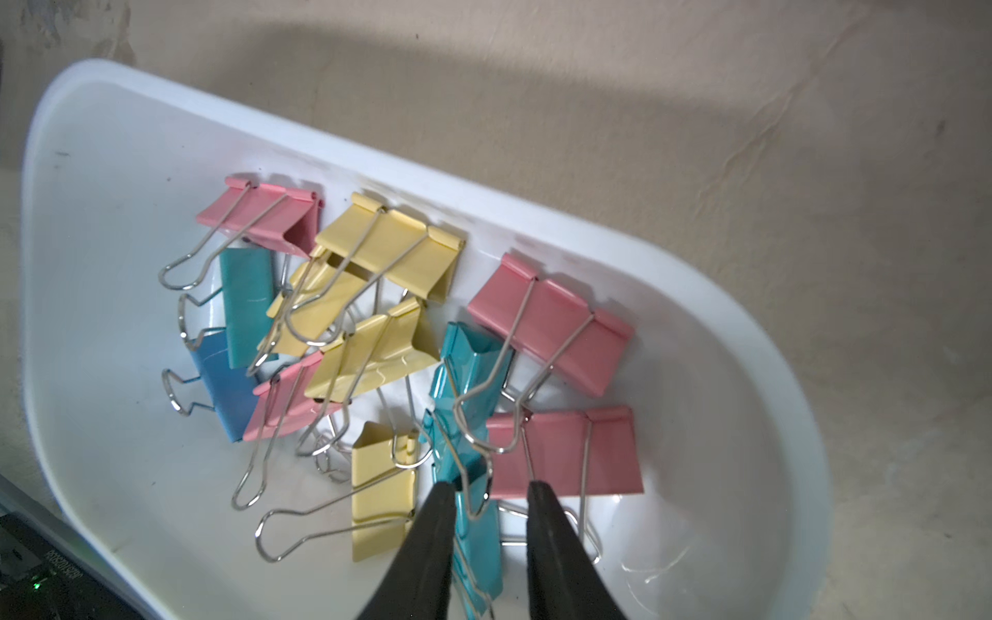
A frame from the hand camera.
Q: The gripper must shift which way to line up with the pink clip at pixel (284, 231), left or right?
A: Left.
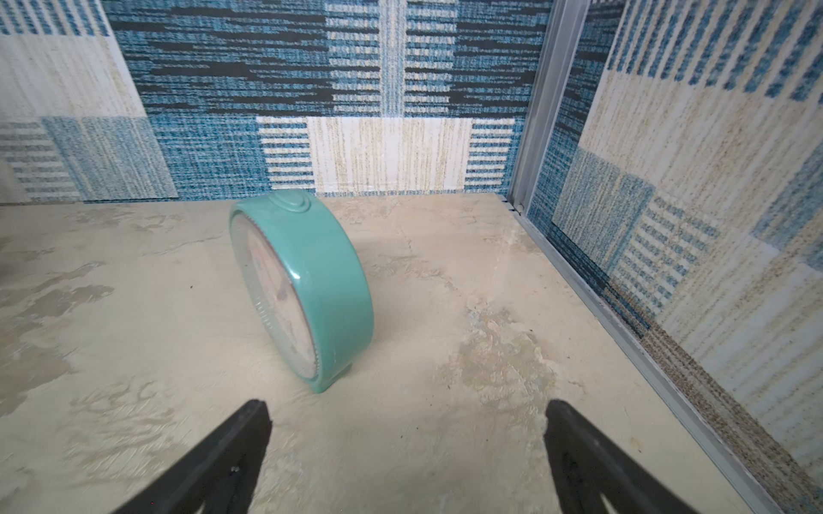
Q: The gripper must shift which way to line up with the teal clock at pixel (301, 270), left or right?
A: Left.
